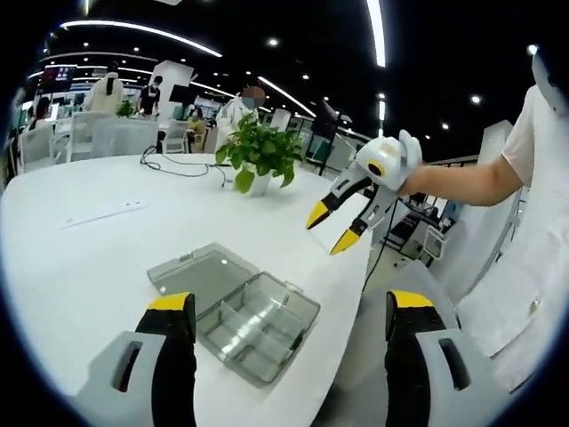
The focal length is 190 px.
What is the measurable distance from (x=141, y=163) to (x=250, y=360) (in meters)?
0.904

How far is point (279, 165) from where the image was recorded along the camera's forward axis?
0.682 meters

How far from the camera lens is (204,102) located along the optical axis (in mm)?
4342

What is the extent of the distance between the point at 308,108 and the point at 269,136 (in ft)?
17.449

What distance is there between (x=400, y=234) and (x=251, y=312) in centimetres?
299.2

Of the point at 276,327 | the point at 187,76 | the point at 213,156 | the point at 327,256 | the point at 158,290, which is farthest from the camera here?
the point at 187,76

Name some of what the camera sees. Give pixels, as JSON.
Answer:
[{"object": "box", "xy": [236, 307]}]

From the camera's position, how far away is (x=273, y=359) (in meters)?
0.199

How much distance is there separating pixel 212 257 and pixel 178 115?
3.722 meters

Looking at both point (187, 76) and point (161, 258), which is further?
point (187, 76)

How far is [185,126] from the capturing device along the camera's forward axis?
2387 millimetres

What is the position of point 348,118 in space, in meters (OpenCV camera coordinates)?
(1.749, -2.760, 4.836)

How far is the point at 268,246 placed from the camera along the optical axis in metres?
0.459

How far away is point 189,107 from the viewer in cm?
295.6

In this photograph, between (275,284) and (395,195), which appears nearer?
(395,195)

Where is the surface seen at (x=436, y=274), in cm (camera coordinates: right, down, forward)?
(204.6, 85.5, 187.8)

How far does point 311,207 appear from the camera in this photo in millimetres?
860

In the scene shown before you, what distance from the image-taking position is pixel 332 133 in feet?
6.540
